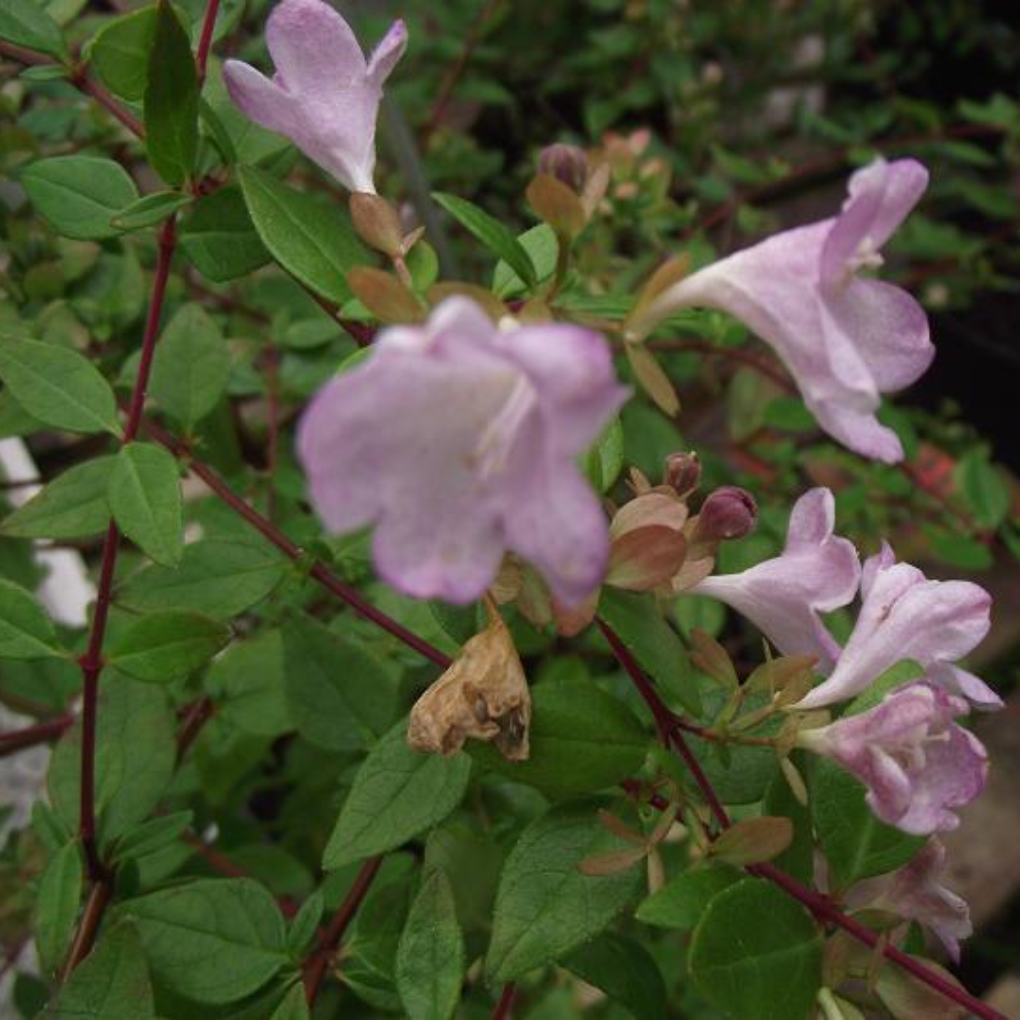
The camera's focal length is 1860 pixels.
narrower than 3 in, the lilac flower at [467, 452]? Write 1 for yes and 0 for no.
1
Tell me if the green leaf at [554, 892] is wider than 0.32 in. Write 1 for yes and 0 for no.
1
